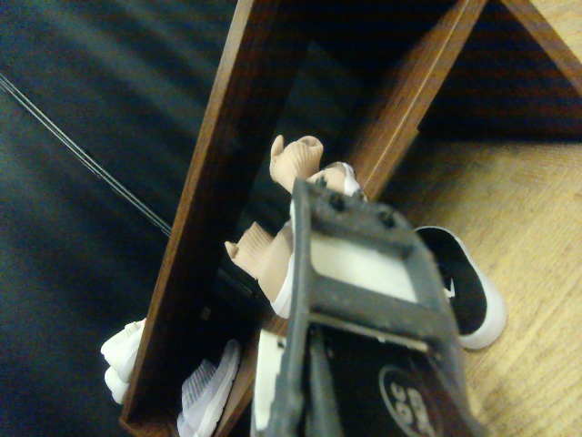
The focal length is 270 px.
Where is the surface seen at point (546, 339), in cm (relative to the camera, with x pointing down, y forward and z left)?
(8.4, 15.9, -16.0)

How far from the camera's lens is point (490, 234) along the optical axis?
226mm

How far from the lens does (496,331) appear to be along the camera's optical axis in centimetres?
18.3

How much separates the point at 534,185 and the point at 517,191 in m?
0.012

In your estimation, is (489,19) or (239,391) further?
(239,391)

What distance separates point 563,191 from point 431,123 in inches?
6.71

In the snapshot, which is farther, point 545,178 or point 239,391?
point 239,391

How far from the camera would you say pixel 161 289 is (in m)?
0.265

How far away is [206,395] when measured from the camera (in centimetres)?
32.8

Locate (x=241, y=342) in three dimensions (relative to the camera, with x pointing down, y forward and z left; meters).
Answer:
(0.210, 0.394, 0.047)

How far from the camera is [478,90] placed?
22.1cm

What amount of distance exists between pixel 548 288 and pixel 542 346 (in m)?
0.036

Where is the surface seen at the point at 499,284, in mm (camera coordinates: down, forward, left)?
(64, 200, -164)

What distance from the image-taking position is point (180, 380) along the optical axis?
0.368 m

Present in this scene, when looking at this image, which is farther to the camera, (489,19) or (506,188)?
(506,188)

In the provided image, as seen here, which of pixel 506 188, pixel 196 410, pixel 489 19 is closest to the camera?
pixel 489 19

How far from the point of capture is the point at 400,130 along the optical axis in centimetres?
17.0

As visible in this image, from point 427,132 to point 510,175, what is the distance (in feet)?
0.511

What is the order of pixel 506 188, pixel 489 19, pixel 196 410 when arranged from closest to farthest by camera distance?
1. pixel 489 19
2. pixel 506 188
3. pixel 196 410

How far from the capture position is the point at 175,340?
1.213 ft

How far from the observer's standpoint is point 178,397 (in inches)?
14.25

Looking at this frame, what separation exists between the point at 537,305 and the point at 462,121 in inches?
7.25

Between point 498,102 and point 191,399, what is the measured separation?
0.435m
